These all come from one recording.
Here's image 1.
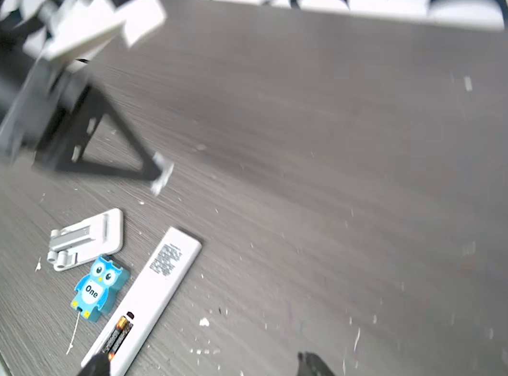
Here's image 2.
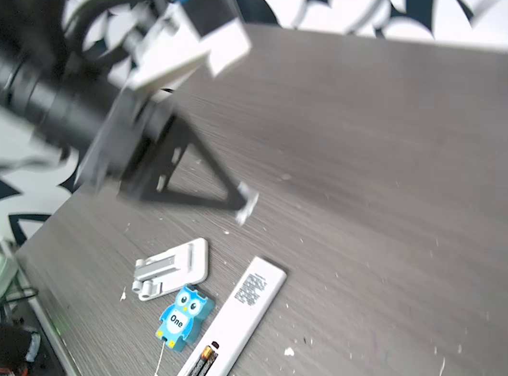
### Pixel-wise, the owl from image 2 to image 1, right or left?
left

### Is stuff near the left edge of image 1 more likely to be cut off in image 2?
no

